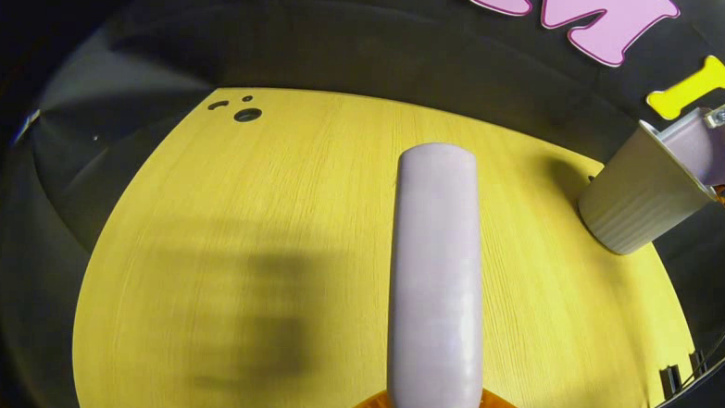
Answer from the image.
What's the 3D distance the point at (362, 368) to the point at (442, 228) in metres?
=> 0.208 m
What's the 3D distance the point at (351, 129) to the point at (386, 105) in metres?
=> 0.133 m
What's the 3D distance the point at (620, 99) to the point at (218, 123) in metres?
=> 0.806 m
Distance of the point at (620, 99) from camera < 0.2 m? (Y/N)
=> N
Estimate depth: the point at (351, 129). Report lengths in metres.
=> 0.503 m
